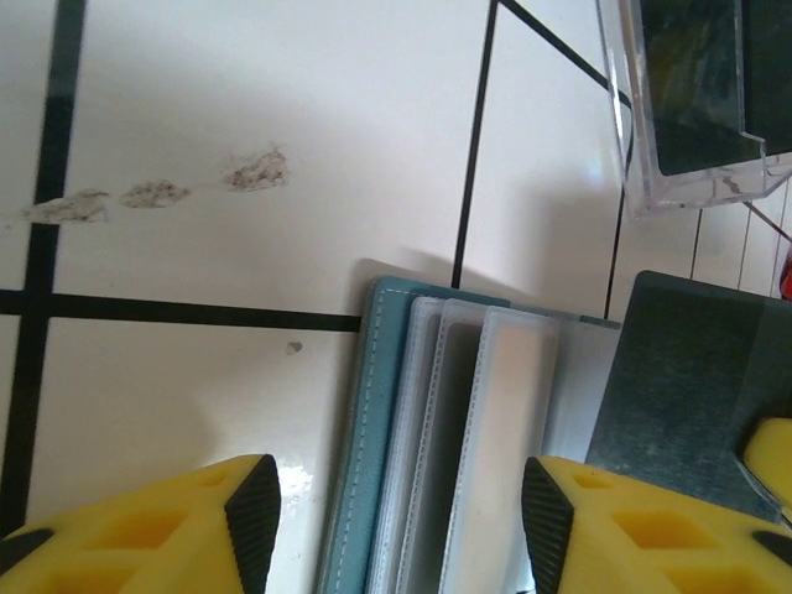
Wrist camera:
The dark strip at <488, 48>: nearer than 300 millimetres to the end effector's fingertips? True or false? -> true
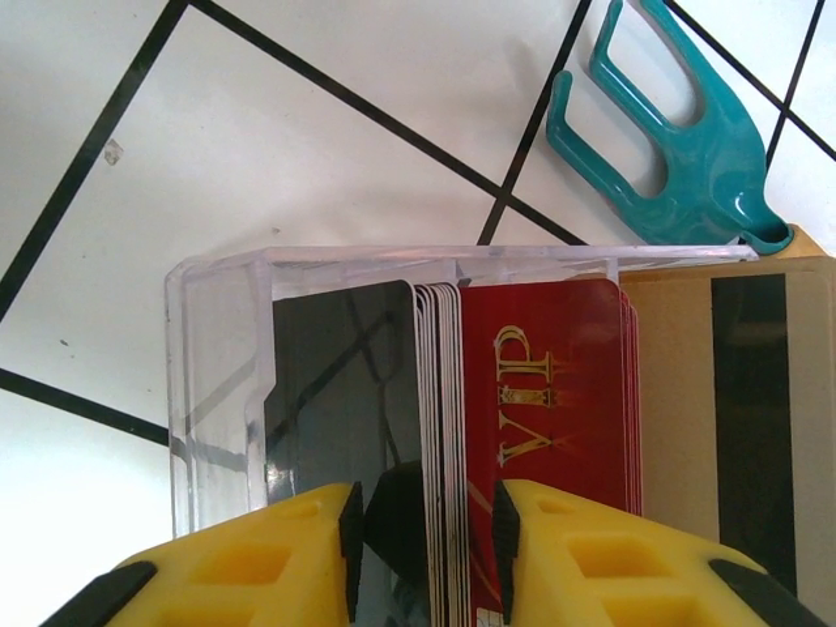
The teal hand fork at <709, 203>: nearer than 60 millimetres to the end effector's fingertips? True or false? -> false
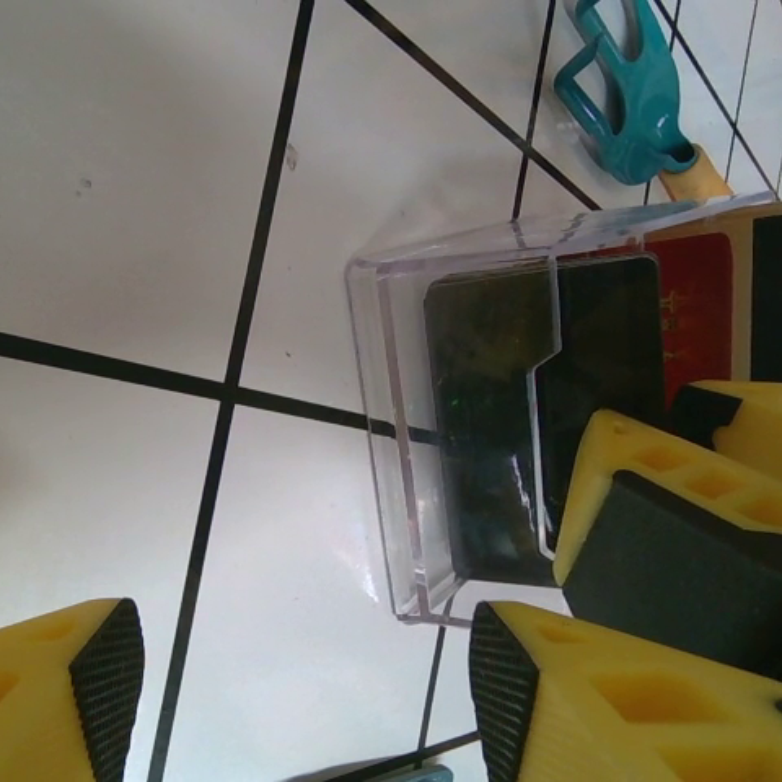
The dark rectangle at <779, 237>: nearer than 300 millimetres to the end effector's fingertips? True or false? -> true
